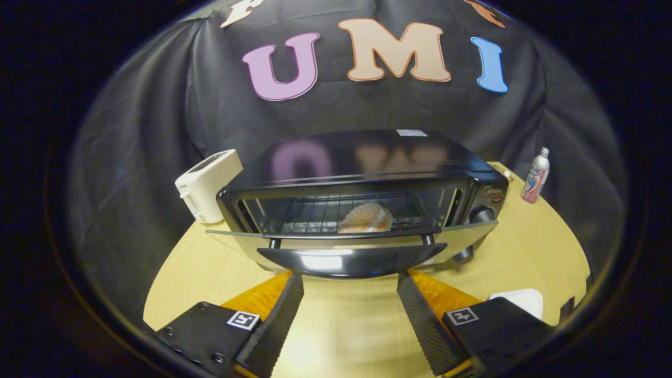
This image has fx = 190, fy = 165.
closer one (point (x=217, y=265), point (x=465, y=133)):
point (x=217, y=265)
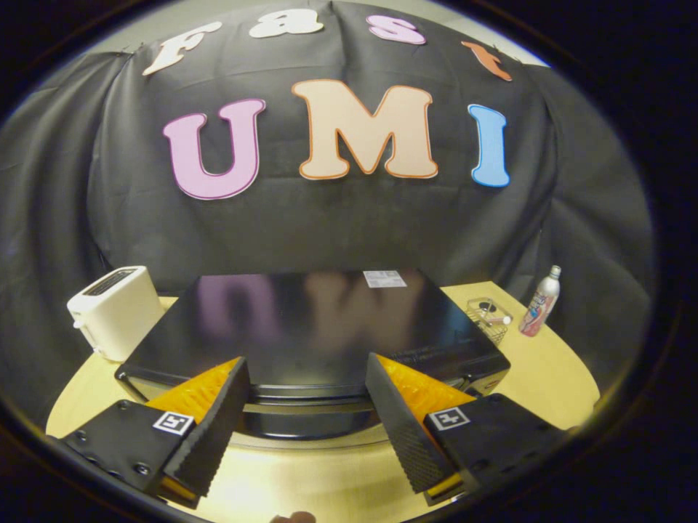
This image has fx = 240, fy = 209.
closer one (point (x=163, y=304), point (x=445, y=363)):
point (x=445, y=363)
